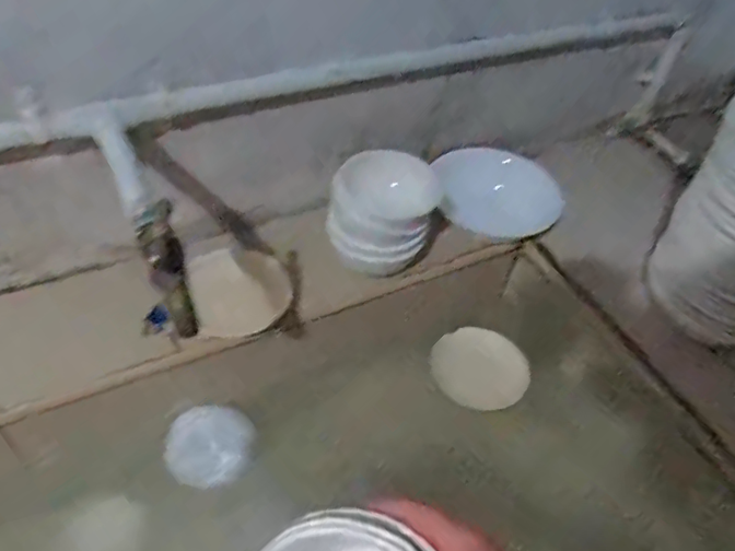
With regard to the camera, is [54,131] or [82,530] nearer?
[54,131]

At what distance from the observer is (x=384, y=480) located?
67.4cm

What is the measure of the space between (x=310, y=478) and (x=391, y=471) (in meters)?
0.087

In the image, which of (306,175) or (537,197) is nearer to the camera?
(306,175)

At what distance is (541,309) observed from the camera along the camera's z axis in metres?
0.715

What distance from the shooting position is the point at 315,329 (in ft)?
2.173

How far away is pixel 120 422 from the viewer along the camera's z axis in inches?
24.57

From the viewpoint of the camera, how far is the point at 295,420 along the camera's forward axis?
0.666 metres

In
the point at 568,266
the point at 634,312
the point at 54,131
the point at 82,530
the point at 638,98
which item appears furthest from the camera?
the point at 638,98

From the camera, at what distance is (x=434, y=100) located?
2.541 feet

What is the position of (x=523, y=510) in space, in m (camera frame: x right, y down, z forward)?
(0.165, 0.248, 0.665)

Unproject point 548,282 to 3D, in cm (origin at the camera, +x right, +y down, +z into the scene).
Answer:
(20.5, 0.8, 71.3)

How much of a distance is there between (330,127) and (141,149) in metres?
0.206

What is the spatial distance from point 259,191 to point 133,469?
0.312 meters

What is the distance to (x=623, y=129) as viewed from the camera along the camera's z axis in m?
0.902

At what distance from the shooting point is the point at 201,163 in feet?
2.164

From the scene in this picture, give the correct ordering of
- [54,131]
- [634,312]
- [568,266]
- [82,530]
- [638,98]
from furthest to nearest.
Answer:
[638,98] → [568,266] → [634,312] → [82,530] → [54,131]

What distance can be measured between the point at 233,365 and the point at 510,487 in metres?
0.320

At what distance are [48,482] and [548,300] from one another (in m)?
0.548

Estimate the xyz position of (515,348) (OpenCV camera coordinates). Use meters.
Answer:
(0.170, 0.084, 0.722)

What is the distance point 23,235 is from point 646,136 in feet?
2.630

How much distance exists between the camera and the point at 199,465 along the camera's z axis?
0.639 m

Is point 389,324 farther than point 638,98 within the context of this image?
No
